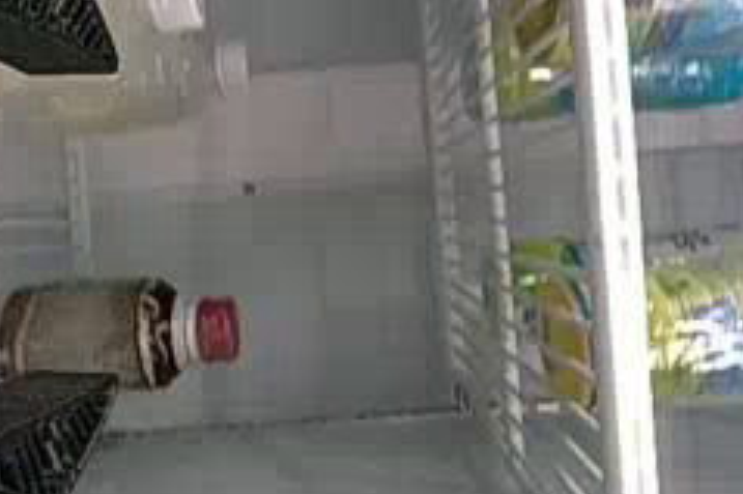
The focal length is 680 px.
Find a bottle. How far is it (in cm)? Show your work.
Location: (122, 327)
Opposite edges: (119, 281), (119, 380)
Size in pixels = 380 - 281 = 99 px
Physical size: about 5.4 cm
Depth = focal length * physical size / size in pixels = 680 * 5.4 / 99 = 37.1 cm
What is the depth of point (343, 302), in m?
0.54
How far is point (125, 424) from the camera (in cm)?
53.5
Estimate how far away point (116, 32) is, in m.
0.25
